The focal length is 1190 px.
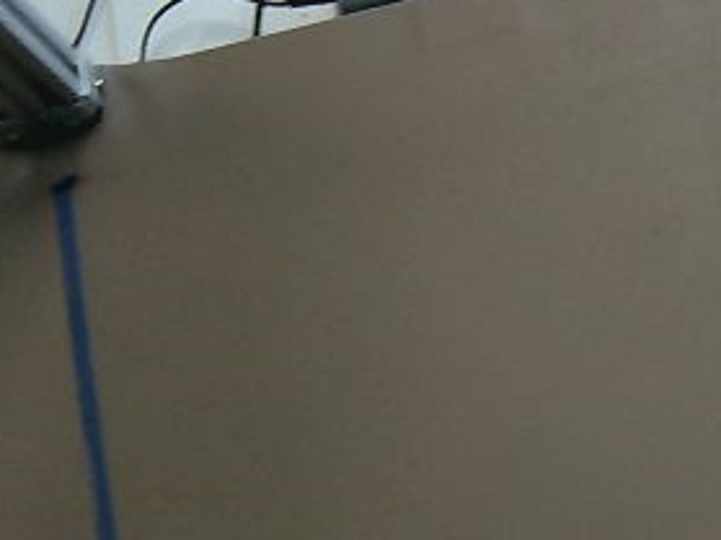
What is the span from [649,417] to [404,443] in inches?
4.80

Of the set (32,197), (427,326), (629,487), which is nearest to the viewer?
(629,487)

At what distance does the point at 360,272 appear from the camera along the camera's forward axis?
0.623 metres

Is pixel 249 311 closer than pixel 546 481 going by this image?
No

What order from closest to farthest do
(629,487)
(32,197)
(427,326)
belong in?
1. (629,487)
2. (427,326)
3. (32,197)

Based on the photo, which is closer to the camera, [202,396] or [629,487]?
[629,487]

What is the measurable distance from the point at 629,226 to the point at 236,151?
214 millimetres

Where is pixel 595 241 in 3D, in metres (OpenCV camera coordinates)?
(0.119, -0.015, 0.599)

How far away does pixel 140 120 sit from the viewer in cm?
67.6

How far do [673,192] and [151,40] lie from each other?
381 millimetres

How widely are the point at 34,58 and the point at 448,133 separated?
0.207 m

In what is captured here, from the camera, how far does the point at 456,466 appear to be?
1.908ft

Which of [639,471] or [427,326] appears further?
[427,326]

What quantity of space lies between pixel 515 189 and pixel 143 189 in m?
0.201

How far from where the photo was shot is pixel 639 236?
0.595 m

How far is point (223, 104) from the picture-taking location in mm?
668

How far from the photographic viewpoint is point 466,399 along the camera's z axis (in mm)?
591

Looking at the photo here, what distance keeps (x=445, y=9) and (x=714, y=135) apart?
6.31 inches

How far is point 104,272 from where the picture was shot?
65.4 cm

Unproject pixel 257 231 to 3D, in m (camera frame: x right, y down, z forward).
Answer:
(-0.054, -0.020, 0.642)

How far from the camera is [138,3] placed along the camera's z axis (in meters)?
0.825

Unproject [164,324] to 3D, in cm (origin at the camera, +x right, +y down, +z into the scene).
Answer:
(-10.2, 2.9, 63.8)

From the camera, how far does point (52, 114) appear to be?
658mm
